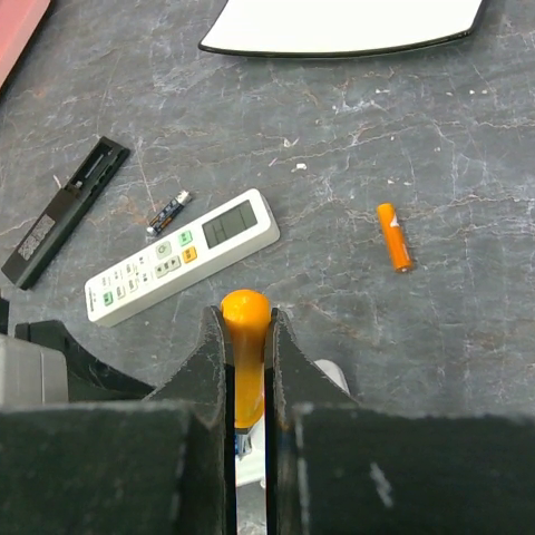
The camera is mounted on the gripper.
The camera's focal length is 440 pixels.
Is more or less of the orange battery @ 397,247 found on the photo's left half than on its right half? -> less
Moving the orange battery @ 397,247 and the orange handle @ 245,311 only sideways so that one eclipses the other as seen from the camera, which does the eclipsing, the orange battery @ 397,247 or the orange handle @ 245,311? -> the orange handle
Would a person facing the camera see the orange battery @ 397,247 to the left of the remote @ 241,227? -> yes
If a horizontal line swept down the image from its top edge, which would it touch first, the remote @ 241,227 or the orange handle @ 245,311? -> the remote
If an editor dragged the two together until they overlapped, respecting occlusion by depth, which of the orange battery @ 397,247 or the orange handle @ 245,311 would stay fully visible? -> the orange handle
